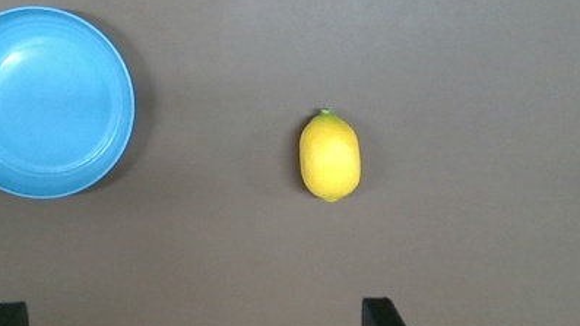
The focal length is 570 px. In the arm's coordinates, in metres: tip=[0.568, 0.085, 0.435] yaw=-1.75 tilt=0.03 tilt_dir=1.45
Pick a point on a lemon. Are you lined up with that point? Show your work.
Lemon: pixel (329, 151)
Where the gripper would land: (231, 109)
Error right in the picture ≈ 0.094 m
Error up in the picture ≈ -0.033 m
Picture right, in the arm's axes = (cos(yaw), sin(yaw)) = (cos(-1.75), sin(-1.75)) = (-0.178, -0.984)
Picture up, in the arm's axes = (-sin(yaw), cos(yaw)) = (0.984, -0.178)
Move = error right * picture right + error up * picture up = 0.094 * (-0.178, -0.984) + (-0.033) * (0.984, -0.178) = (-0.049, -0.087) m
Target = tip + move = (0.568, 0.085) + (-0.049, -0.087) = (0.519, -0.002) m
Distance to move = sqrt((-0.049)^2 + (-0.087)^2) = 0.100 m
Lined up (within 0.02 m)? 0.100 >= 0.02, so no
